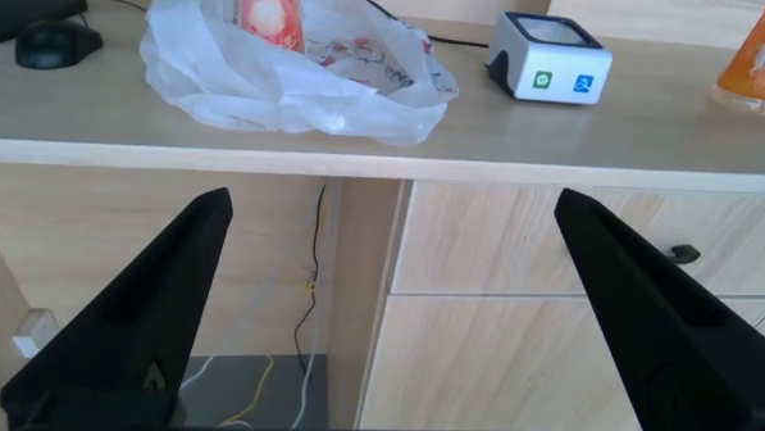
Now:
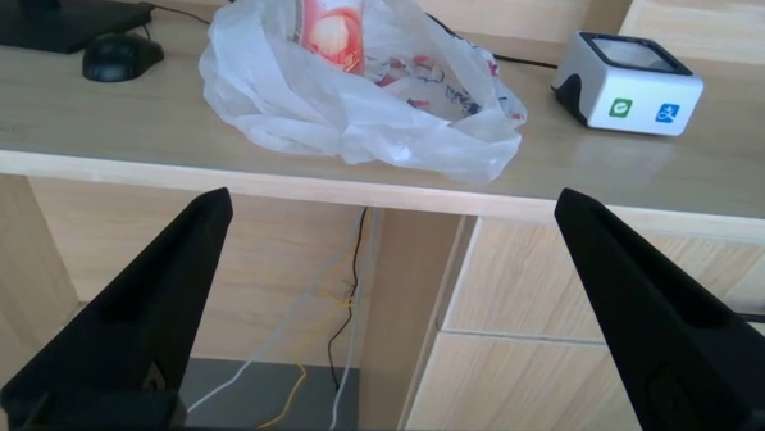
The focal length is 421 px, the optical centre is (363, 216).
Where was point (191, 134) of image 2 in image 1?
[135, 116]
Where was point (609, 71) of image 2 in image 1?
[530, 46]
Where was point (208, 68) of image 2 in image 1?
[148, 52]
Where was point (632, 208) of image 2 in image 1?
[552, 166]
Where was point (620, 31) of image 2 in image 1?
[546, 12]
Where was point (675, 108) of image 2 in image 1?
[590, 79]
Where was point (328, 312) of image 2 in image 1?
[292, 299]
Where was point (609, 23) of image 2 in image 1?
[537, 6]
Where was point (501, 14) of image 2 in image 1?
out of view
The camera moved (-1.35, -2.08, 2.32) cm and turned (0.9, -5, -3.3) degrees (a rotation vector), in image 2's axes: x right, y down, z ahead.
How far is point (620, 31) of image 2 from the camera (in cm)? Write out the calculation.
In image 1: (546, 12)
Lens distortion: small
With the camera's turn undone = (546, 12) rotated by (-0.9, 5, 3.3) degrees = (602, 24)
Parallax in x = 602 - 620 = -18 px
Pixels from centre = 602 - 363 = 239 px
Depth = (focal length × move right - pixels from centre × move ahead) / parallax = (421 × (-1.35) - 239 × 2.32) / (-18) = (-568.35 - 554.48) / (-18) = -1122.83 / (-18) = 62.4 cm
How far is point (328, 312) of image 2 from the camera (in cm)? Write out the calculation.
In image 1: (292, 299)
Lens distortion: small
With the camera's turn undone = (292, 299) rotated by (-0.9, 5, 3.3) degrees = (324, 302)
Parallax in y = 302 - 312 = -10 px
Pixels from centre = 302 - 216 = 86 px
Depth = (focal length × move down - pixels from centre × move ahead) / parallax = (421 × (-2.08) - 86 × 2.32) / (-10) = (-875.68 - 199.52) / (-10) = -1075.2 / (-10) = 107.5 cm
